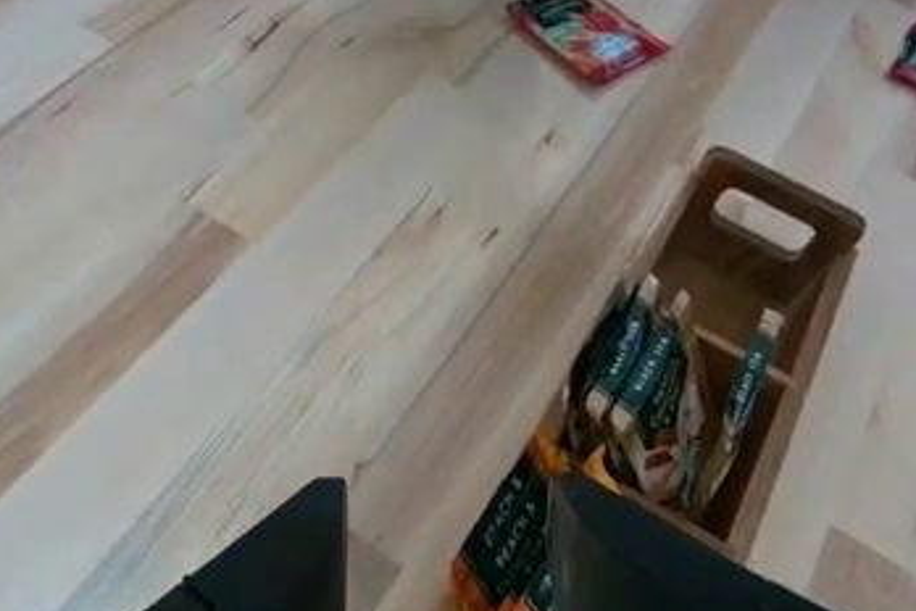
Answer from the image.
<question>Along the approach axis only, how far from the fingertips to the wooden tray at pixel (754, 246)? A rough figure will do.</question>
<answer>about 27 cm</answer>
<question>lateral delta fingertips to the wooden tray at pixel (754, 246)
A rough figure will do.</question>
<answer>15 cm to the right</answer>
